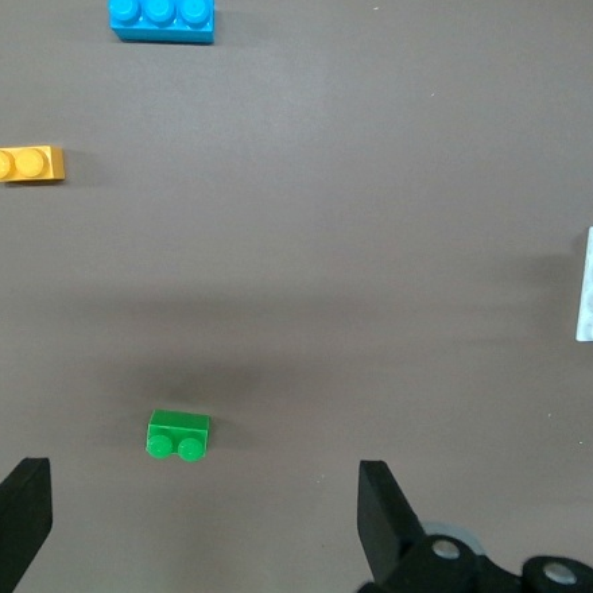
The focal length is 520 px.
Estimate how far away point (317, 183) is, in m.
0.542
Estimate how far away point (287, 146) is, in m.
0.534
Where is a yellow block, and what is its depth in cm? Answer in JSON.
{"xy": [27, 162], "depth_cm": 48.4}
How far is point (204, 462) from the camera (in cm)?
59.5
